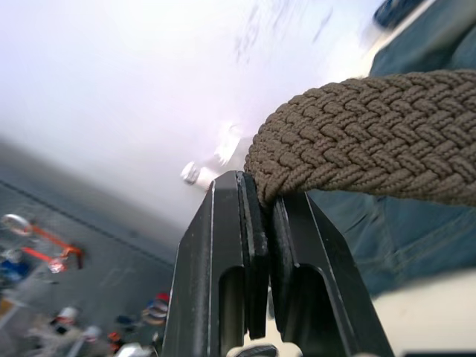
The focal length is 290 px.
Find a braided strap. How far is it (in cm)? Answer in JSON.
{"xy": [392, 135], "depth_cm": 6.5}
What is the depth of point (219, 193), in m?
0.071
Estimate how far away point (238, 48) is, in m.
0.670
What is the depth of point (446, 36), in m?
0.323
